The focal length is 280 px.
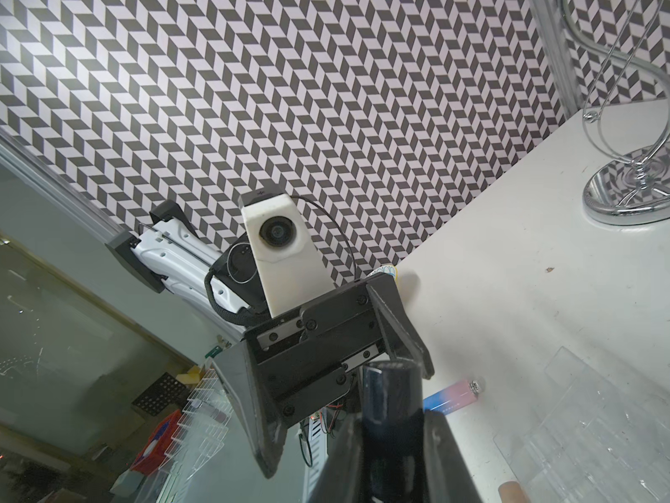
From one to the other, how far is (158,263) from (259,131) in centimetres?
33.2

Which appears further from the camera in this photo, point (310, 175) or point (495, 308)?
point (310, 175)

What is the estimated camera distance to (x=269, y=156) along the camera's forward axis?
0.62 meters

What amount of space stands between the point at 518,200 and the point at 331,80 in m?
0.44

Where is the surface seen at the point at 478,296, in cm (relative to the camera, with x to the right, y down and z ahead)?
(22.5, 6.6, 40.8)

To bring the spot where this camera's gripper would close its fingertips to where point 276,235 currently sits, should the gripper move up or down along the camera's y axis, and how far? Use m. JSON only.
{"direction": "up", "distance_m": 0.064}

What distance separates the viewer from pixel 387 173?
2.133ft

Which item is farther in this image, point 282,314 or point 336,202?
point 336,202

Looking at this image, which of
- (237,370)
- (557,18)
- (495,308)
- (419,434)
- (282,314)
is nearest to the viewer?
(419,434)

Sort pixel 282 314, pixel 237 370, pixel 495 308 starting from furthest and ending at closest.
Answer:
pixel 495 308, pixel 282 314, pixel 237 370

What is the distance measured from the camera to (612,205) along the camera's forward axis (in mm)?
336

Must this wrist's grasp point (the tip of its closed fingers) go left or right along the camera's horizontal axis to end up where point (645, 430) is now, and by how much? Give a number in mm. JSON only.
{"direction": "right", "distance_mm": 233}

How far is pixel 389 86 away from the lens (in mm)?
597

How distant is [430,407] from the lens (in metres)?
0.32

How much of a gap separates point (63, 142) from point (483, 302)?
0.77 meters

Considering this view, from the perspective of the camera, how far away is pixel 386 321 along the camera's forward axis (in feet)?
0.58

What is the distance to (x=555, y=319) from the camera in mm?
299

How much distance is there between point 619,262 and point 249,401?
0.42m

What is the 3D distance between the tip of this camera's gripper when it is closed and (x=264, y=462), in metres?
0.07

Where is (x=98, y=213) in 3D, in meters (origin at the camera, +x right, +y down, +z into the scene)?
(-0.446, -0.066, 0.622)

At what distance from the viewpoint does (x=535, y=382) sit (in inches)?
10.51

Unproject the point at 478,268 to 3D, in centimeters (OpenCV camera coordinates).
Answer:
(25.0, 2.7, 45.3)

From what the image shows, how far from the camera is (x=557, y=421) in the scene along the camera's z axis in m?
0.23

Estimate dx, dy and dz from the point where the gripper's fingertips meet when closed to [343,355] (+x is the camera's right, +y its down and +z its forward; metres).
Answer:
(-0.008, 0.017, 0.113)

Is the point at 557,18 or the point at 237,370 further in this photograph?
the point at 557,18

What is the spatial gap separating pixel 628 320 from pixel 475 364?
16.6 cm

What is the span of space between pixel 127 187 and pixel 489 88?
0.79 m
